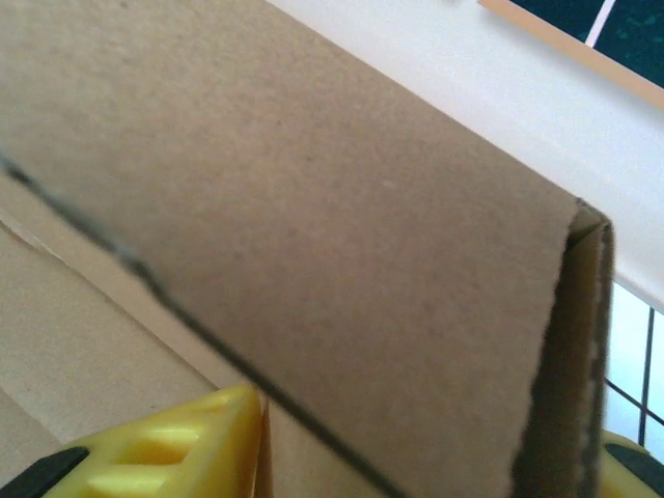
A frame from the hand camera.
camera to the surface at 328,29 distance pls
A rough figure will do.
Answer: Depth: 37 centimeters.
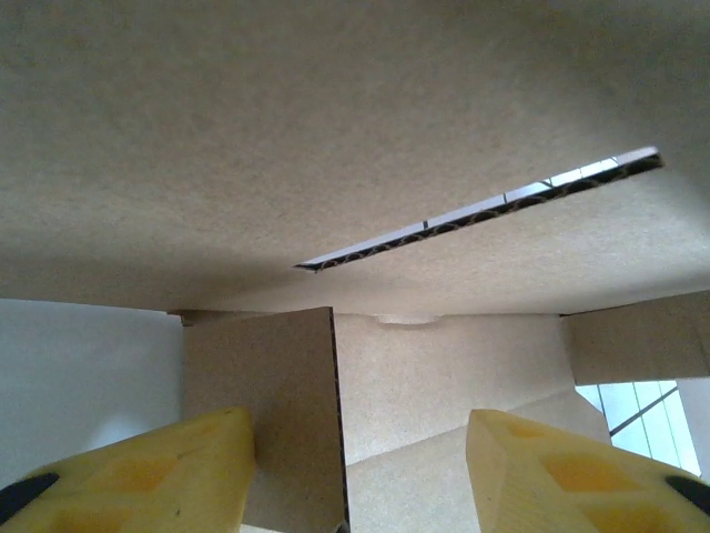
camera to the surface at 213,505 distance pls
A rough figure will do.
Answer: Depth: 7 centimeters.
